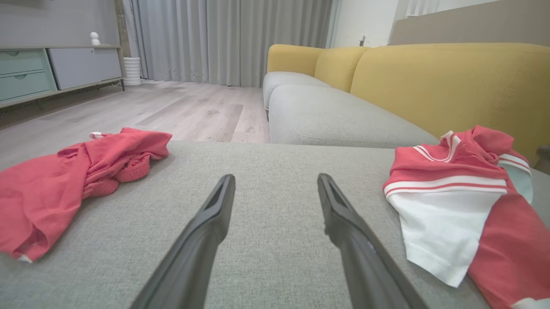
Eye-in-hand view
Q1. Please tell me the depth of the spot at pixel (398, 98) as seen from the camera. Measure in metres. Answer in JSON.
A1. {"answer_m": 1.038}

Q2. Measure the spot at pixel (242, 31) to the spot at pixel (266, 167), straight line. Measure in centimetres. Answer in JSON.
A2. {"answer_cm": 361.6}

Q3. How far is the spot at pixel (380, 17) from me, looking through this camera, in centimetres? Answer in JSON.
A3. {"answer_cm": 180.9}

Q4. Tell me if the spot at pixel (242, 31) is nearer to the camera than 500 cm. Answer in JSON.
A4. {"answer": true}

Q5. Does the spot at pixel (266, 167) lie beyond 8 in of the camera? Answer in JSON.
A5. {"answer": true}

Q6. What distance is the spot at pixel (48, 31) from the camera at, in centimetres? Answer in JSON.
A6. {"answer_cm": 178.5}

